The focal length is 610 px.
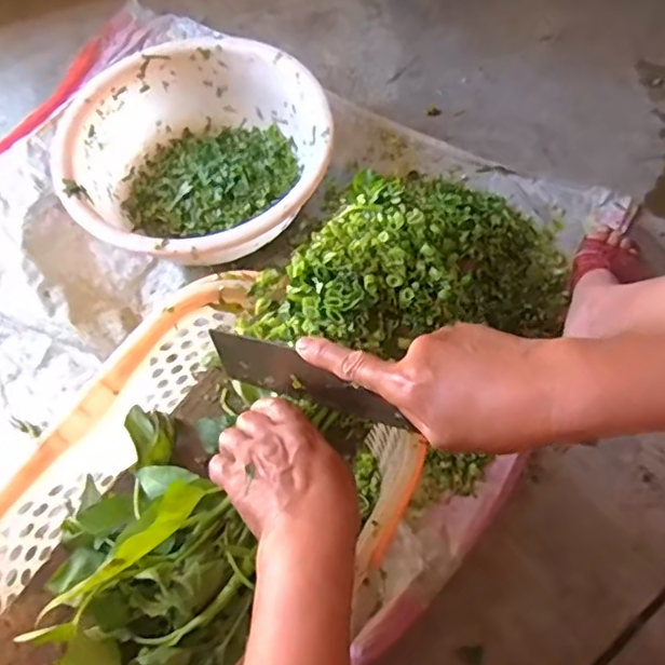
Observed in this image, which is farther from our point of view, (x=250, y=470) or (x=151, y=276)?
(x=151, y=276)

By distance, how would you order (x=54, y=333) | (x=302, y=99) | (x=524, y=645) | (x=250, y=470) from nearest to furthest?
1. (x=250, y=470)
2. (x=524, y=645)
3. (x=54, y=333)
4. (x=302, y=99)

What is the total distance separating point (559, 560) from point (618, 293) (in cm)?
30.4

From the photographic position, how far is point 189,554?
0.425m

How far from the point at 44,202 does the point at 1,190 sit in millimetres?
62

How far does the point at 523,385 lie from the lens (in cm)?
32.4

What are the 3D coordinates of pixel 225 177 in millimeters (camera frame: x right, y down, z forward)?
(-151, -218, 857)

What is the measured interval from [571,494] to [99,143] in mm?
779

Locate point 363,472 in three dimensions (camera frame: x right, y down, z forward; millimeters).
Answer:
(35, 159, 692)

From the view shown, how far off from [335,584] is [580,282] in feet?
1.887

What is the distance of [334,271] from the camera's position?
1.754ft

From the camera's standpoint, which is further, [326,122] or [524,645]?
[326,122]

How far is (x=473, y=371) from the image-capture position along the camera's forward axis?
335mm

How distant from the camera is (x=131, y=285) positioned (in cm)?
85.0

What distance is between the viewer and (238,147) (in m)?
0.917

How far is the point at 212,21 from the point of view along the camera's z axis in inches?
42.28

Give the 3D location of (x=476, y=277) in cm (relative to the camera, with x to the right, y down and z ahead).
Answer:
(17.3, -6.6, 73.2)

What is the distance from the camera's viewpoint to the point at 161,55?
0.883 meters

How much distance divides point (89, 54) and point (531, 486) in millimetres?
963

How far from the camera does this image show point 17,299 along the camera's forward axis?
79.2 centimetres

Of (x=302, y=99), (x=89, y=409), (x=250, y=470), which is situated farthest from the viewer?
(x=302, y=99)

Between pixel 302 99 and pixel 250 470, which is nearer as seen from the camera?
pixel 250 470

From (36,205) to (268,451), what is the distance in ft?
2.077
